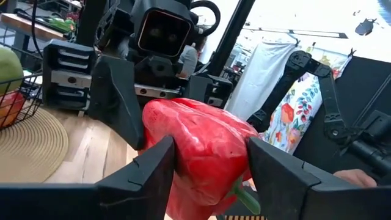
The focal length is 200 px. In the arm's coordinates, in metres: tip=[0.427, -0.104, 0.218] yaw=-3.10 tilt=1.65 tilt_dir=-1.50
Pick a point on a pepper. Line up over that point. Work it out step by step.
Pepper: pixel (201, 147)
Spot straight below the gripper: (214, 146)
Offset right in the image: about -0.010 m
Offset up in the image: about -0.015 m
Image right, in the arm's axes = (cos(yaw), sin(yaw)) = (cos(-3.10), sin(-3.10)) = (-0.999, -0.042)
Image up, in the arm's axes = (-sin(yaw), cos(yaw)) = (0.042, -0.999)
Move = offset right * image right + offset up * image up = -0.010 * (-0.999, -0.042) + (-0.015) * (0.042, -0.999) = (0.009, 0.015) m
Goal = tip + move = (0.427, -0.104) + (0.009, 0.015) = (0.436, -0.089) m
Length of the move = sqrt(0.009^2 + 0.015^2) = 0.017 m
Lined up before moving (within 0.02 m)? 0.017 < 0.02, so yes
